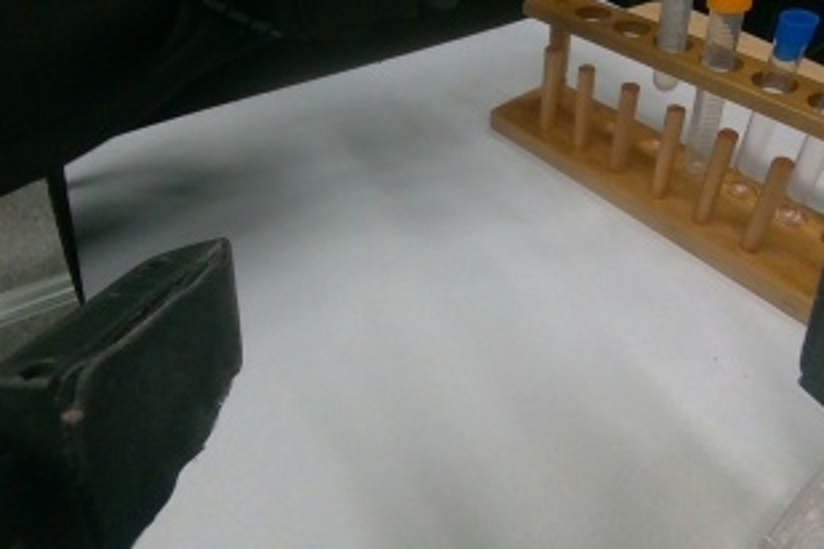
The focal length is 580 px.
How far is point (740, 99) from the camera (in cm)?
29.5
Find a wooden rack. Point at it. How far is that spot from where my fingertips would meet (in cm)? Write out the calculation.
Where the fingertips would meet: pixel (505, 273), depth ≈ 11.2 cm
Wooden rack: pixel (625, 155), depth ≈ 34.8 cm
Ahead = object depth − fingertip depth = 34.8 − 11.2 = 23.6 cm
Right of the fingertips ≈ 9.1 cm
Down from the fingertips ≈ -5.3 cm
Straight-line distance = √(ahead² + right² + down²) = √(23.6² + 9.1² + (-5.3)²) = 25.8 cm
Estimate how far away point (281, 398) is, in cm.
26.6
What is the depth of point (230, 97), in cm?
49.2
